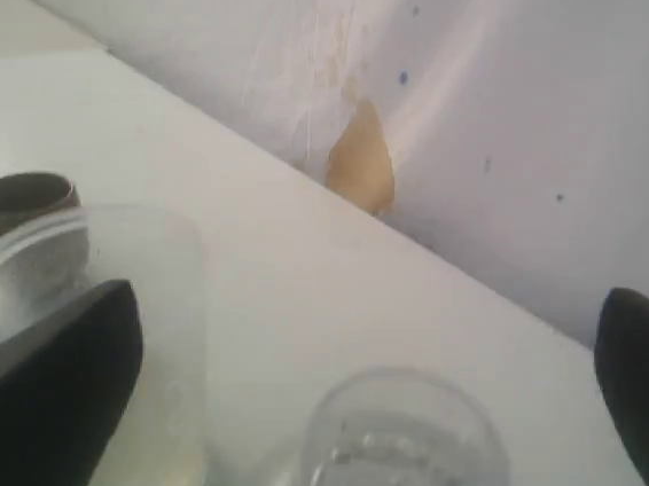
Q: How far in front of the end effector tip, along its axis, is the measuring cup located at (403, 434)? (in millimeters) Answer in JSON.
A: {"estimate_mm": 186}
Q: to point at the measuring cup located at (403, 434) how must the gripper move in left right and up down
(in millimeters) Answer in JSON. Positive means right and up.
A: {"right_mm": 25, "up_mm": -201}
